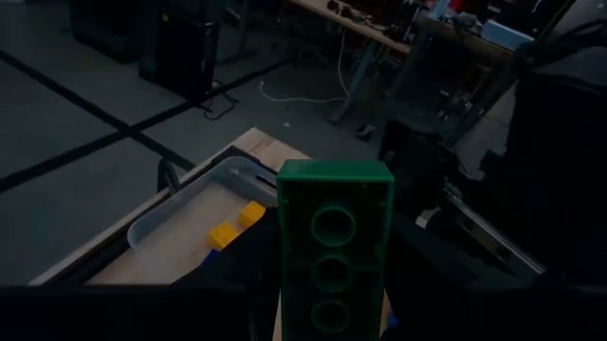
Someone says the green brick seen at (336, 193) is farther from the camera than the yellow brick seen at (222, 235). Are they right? No
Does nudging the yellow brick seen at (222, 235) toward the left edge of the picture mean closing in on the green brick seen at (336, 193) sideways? No
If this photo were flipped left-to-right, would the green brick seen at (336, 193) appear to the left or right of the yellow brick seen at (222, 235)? Left
